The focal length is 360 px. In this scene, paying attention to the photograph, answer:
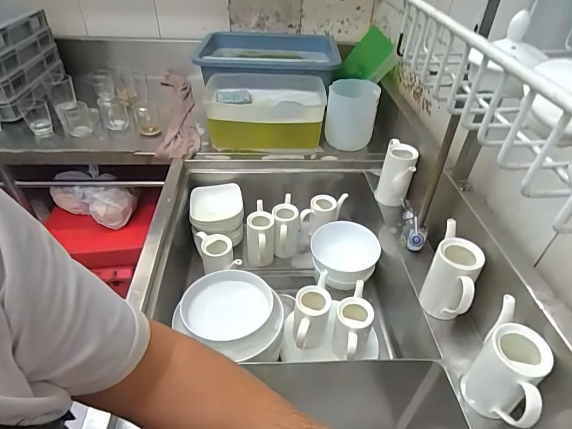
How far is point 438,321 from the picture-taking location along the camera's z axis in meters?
0.73

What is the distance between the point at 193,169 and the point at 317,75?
0.51m

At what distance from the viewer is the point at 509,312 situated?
554 millimetres

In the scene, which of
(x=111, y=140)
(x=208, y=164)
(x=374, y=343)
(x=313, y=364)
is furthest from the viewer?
(x=111, y=140)

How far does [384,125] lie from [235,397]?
36.48 inches

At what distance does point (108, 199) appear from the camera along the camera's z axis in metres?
1.15

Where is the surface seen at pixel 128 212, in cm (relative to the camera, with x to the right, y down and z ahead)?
(-53.8, -0.8, 122.6)

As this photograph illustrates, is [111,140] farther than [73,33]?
No

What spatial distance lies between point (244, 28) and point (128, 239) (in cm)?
91.2

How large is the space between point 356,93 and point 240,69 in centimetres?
40.1

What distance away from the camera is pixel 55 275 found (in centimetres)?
24.3

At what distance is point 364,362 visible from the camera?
0.64 meters

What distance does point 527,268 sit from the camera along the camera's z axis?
24.73 inches

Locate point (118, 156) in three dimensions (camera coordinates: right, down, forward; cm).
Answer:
(-50.2, -17.5, 107.4)

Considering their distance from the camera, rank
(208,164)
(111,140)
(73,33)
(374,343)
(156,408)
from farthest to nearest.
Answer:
(73,33), (111,140), (208,164), (374,343), (156,408)

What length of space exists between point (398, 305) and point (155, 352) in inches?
28.94

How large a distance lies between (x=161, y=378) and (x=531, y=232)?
0.62 m

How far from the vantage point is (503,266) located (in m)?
0.66

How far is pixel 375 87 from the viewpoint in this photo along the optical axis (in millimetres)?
1060

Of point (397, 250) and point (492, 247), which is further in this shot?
point (397, 250)

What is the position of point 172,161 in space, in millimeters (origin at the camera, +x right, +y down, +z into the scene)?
(-337, -159, 1069)

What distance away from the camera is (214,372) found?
36.2cm

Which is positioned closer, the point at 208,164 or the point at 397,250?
the point at 397,250
